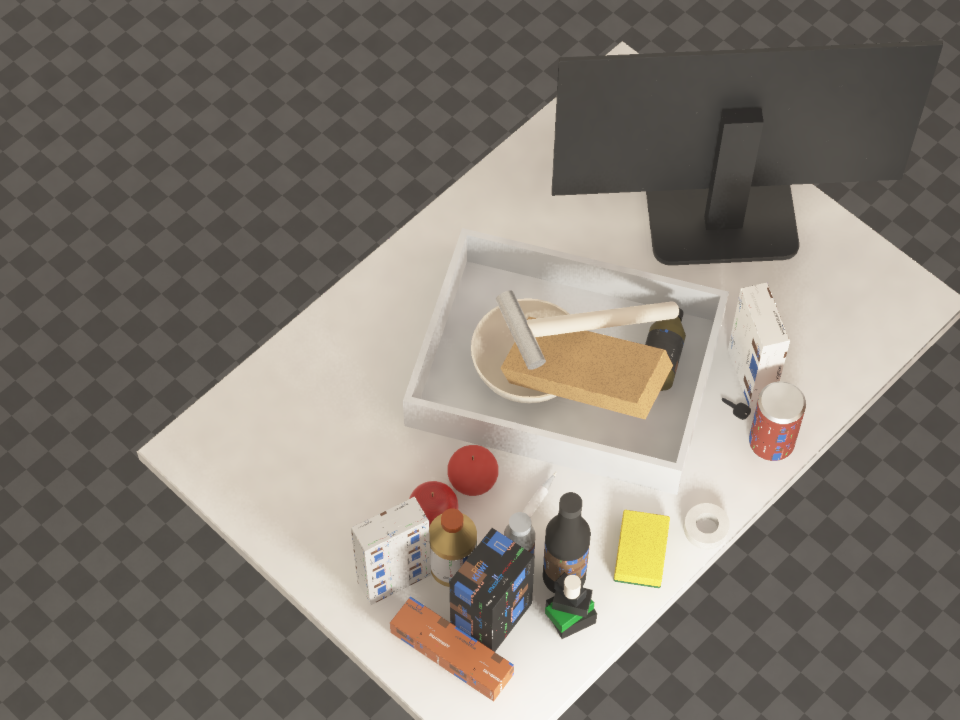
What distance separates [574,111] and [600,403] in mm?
408

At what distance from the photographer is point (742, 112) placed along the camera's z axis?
295.6 centimetres

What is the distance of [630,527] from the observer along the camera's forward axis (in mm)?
2922

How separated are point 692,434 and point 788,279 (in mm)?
317

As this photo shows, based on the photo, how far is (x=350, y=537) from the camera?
294.1 cm

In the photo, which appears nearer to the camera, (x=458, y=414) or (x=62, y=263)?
(x=458, y=414)

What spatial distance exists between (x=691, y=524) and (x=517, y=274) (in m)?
0.480

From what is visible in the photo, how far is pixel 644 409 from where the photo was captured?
2886mm

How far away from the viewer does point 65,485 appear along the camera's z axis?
3.950 metres

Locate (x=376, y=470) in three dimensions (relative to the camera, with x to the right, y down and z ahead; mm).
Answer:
(-146, 156, 2992)

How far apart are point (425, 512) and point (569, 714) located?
0.960 m

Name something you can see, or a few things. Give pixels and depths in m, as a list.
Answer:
- marker [538,497]: 2.956 m
- monitor [736,136]: 2.974 m

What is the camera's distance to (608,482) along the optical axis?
2.984m

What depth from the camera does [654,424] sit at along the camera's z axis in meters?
3.026

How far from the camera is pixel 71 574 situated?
386.1 cm

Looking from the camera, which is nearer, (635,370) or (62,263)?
(635,370)

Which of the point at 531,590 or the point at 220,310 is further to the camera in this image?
the point at 220,310

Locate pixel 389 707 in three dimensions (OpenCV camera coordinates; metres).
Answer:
(-0.160, 0.613, 3.736)
